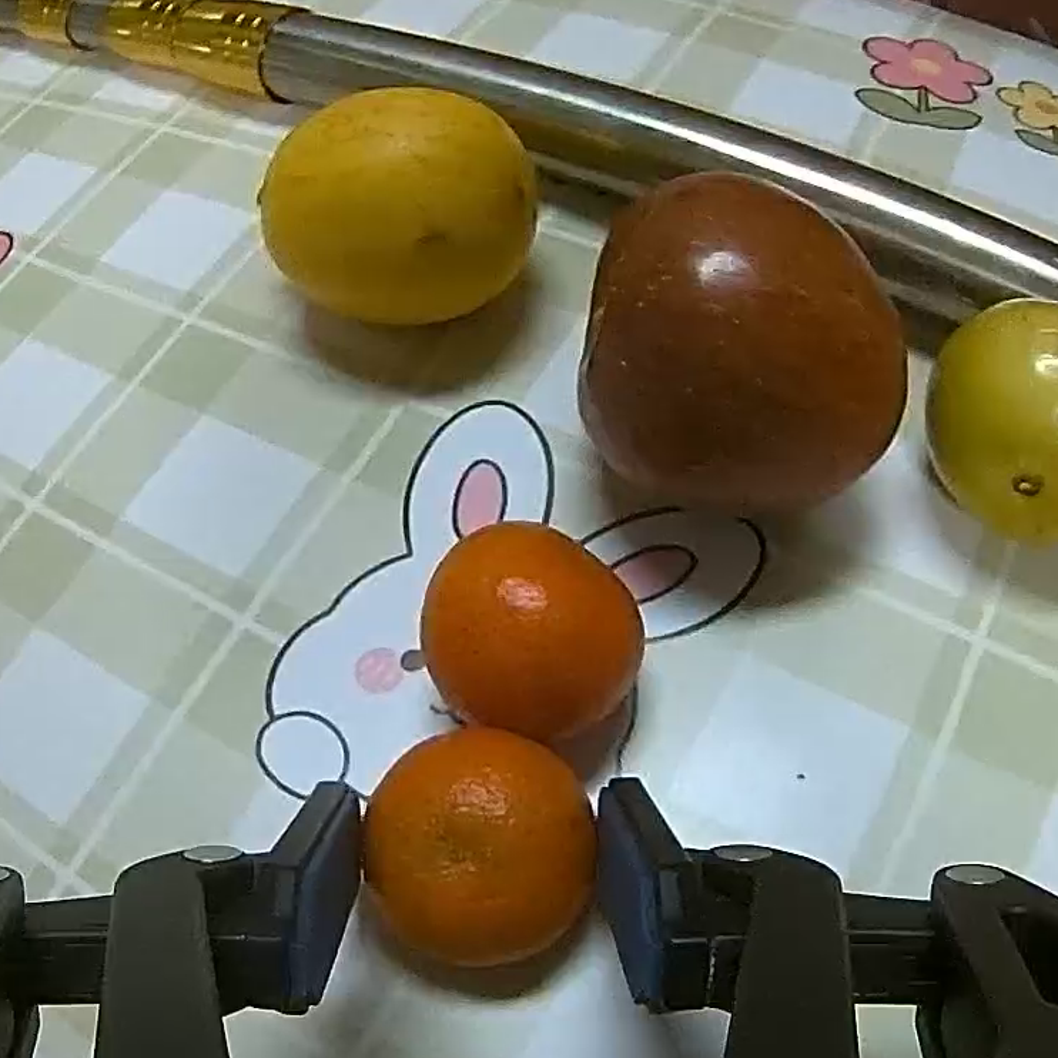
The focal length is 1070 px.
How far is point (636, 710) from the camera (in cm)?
19.4
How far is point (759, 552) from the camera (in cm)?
20.7
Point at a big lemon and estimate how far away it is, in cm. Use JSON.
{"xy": [397, 201], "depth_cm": 20.6}
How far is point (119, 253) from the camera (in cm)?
27.5
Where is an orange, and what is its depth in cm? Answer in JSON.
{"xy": [475, 831], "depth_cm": 15.5}
